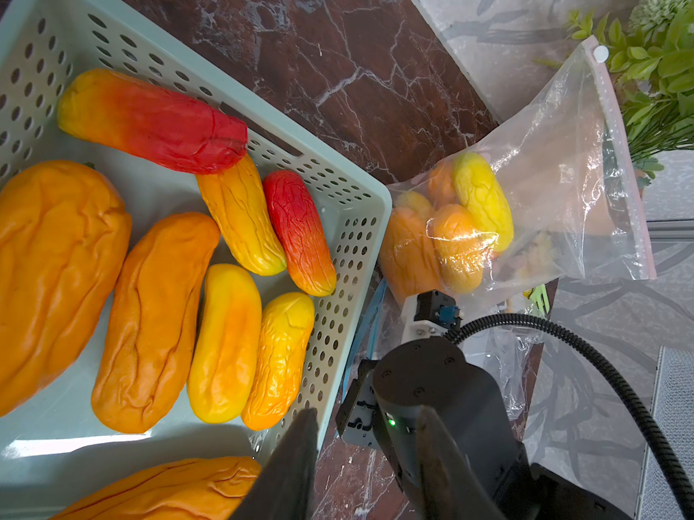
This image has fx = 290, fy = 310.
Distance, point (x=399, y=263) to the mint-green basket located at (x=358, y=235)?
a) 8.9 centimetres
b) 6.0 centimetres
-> b) 6.0 centimetres
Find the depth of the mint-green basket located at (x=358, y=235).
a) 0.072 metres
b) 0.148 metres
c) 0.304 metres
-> c) 0.304 metres
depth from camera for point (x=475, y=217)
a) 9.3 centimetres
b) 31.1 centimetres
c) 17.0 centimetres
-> b) 31.1 centimetres
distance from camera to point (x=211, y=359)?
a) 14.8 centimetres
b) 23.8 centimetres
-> b) 23.8 centimetres
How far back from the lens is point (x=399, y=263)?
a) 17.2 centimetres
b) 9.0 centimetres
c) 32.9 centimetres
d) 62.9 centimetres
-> c) 32.9 centimetres
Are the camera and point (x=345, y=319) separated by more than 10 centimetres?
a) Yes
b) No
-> a) Yes
